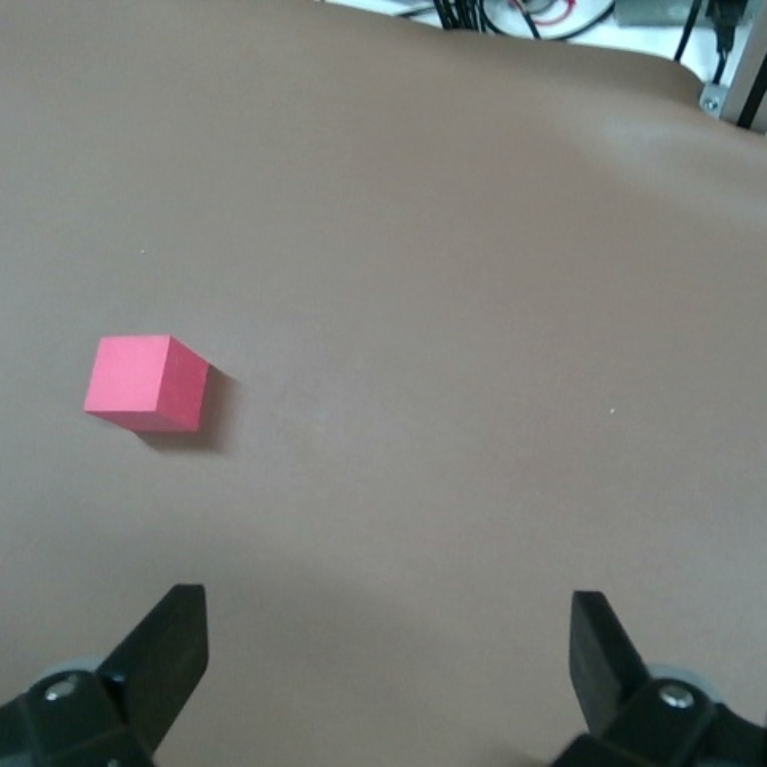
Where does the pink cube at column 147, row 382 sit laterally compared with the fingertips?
Estimate: 7.6 in to the left.

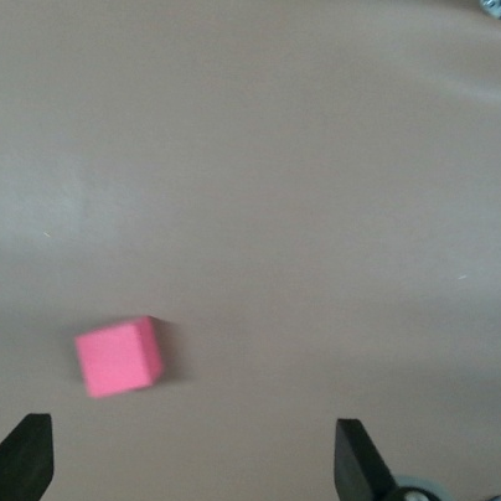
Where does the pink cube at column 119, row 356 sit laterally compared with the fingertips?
Estimate: 3.5 in to the left.

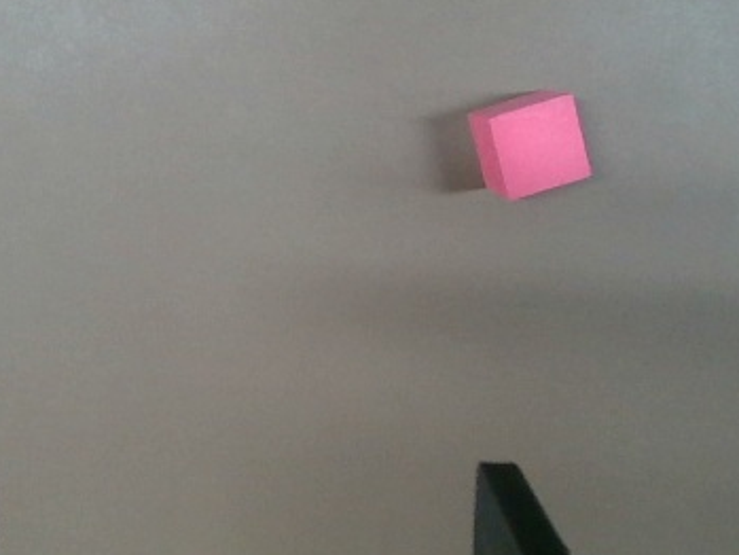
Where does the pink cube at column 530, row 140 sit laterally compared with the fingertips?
Estimate: 6.9 in to the right.

